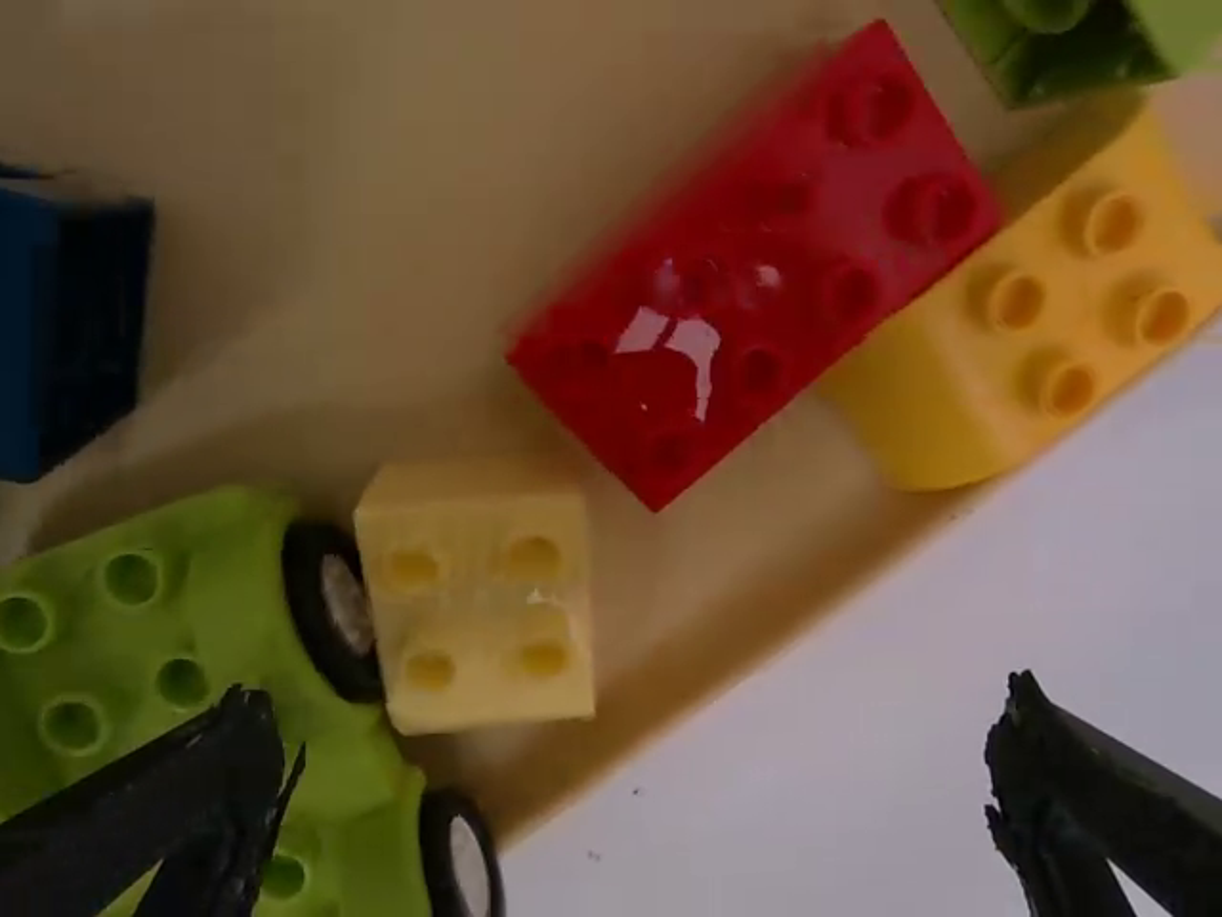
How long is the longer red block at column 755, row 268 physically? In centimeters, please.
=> about 6.4 centimeters
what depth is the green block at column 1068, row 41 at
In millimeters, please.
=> about 103 millimeters
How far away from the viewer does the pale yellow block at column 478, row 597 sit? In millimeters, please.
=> about 110 millimeters
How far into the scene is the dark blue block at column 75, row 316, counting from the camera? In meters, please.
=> about 0.090 meters
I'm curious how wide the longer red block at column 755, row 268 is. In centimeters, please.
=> about 3.1 centimeters
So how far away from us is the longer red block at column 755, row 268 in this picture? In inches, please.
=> about 3.9 inches
